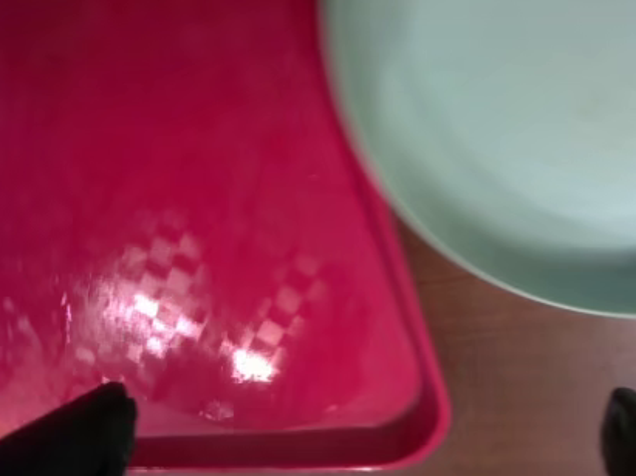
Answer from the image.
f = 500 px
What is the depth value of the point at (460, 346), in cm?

22.1

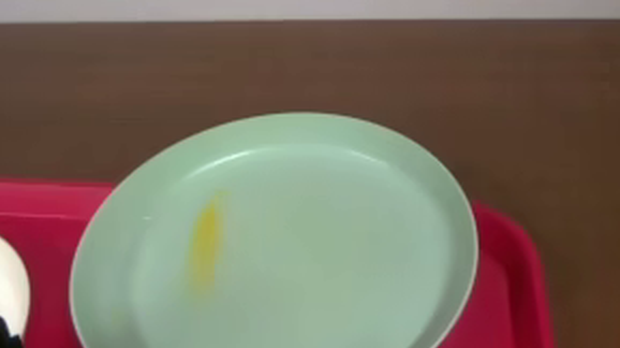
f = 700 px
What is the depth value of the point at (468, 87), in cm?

50.4

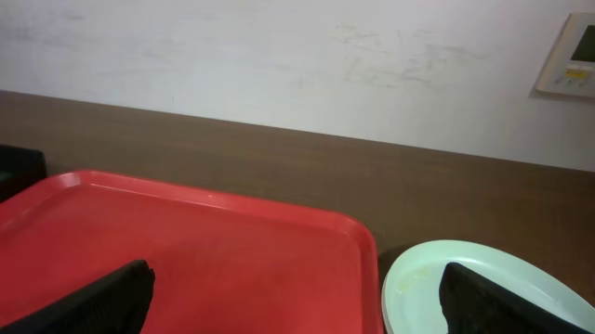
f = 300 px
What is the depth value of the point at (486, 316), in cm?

7.3

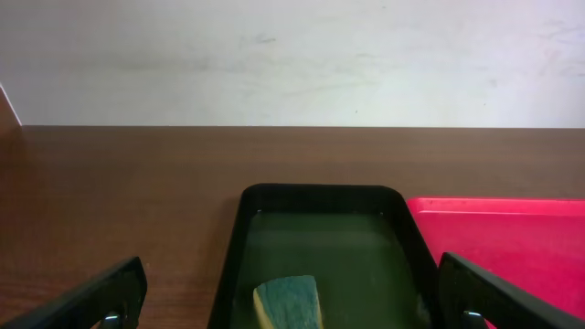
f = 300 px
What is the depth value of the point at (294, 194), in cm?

37.1

